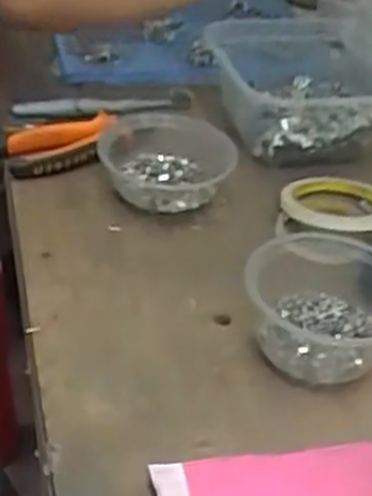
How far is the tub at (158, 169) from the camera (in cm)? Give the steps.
Opposite edges: (99, 158), (238, 158)
Actual size ≈ 12.1 cm
Size in the image = 238 - 99 = 139 px
Focal length ≈ 800 px
Depth = focal length · actual size / size in the image = 800 · 12.1 / 139 = 69.6 cm
